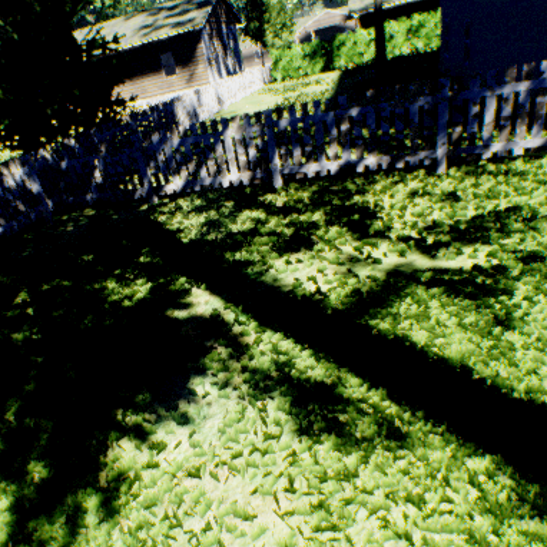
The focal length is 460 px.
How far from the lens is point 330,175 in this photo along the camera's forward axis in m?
8.62

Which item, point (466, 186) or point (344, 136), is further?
point (344, 136)

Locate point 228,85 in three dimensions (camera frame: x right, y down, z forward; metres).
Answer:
(-2.53, -9.62, 23.99)

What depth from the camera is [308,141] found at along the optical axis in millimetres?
8136

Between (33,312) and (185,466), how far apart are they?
3506 mm

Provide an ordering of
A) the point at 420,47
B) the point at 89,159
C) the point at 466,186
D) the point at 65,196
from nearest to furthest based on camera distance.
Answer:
the point at 466,186 → the point at 89,159 → the point at 65,196 → the point at 420,47

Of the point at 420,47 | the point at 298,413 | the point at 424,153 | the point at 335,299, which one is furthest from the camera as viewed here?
the point at 420,47

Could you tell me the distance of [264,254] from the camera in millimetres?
5839

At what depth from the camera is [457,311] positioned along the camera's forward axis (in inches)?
163

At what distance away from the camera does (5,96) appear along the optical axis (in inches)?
431

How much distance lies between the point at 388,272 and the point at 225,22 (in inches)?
1438

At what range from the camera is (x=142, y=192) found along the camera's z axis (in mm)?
9313

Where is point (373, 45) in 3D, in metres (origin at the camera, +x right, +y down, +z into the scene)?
(5.76, -13.98, 30.38)

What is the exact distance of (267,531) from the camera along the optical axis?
2460mm

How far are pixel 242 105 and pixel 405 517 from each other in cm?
2371

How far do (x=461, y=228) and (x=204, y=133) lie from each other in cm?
484

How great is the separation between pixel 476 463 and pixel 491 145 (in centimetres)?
611

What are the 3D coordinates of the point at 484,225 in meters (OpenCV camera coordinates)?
(2.34, -0.53, 5.73)

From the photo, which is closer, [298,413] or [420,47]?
[298,413]

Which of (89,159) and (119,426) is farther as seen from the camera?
(89,159)

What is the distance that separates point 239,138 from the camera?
27.4 ft

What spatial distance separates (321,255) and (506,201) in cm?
245

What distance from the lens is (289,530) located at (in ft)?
8.07
